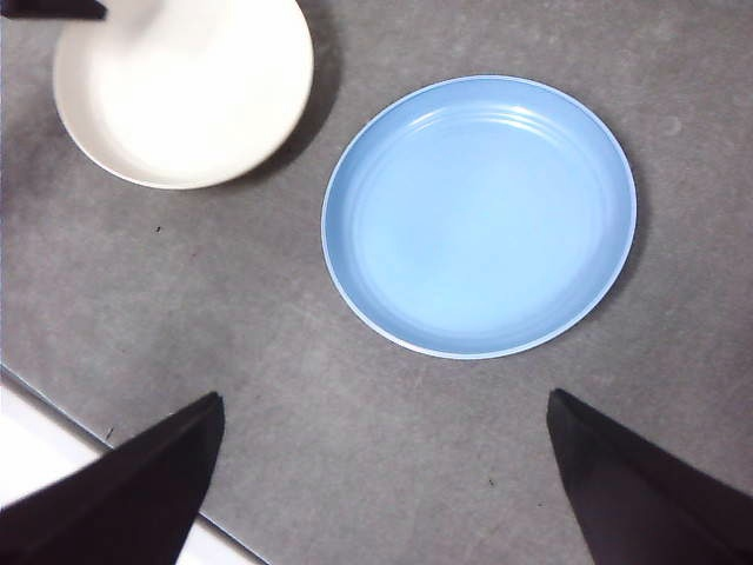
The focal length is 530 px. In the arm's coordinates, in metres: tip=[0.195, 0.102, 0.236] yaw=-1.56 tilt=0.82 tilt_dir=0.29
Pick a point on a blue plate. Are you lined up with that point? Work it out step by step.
Blue plate: pixel (479, 214)
Spot straight below the gripper: (487, 470)
Offset right in the picture ≈ 0.008 m
Offset up in the picture ≈ 0.163 m
Picture right, in the arm's axes = (cos(yaw), sin(yaw)) = (cos(-1.56), sin(-1.56)) = (0.011, -1.000)
Picture up, in the arm's axes = (-sin(yaw), cos(yaw)) = (1.000, 0.011)
Move = offset right × picture right + offset up × picture up = 0.008 × (0.011, -1.000) + 0.163 × (1.000, 0.011) = (0.163, -0.006) m
Target = tip + move = (0.195, 0.102) + (0.163, -0.006) = (0.358, 0.096) m
Length of the move = √(0.163² + (-0.006)²) = 0.163 m
Lined up (within 0.02 m)? 0.163 ≥ 0.02, so no
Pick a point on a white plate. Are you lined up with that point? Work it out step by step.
White plate: pixel (184, 82)
Spot straight below the gripper: (487, 470)
Offset right in the picture ≈ -0.230 m
Offset up in the picture ≈ 0.310 m
Picture right, in the arm's axes = (cos(yaw), sin(yaw)) = (cos(-1.56), sin(-1.56)) = (0.011, -1.000)
Picture up, in the arm's axes = (-sin(yaw), cos(yaw)) = (1.000, 0.011)
Move = offset right × picture right + offset up × picture up = -0.230 × (0.011, -1.000) + 0.310 × (1.000, 0.011) = (0.307, 0.233) m
Target = tip + move = (0.195, 0.102) + (0.307, 0.233) = (0.502, 0.335) m
Length of the move = √(0.307² + 0.233²) = 0.385 m
Lined up (within 0.02 m)? 0.385 ≥ 0.02, so no
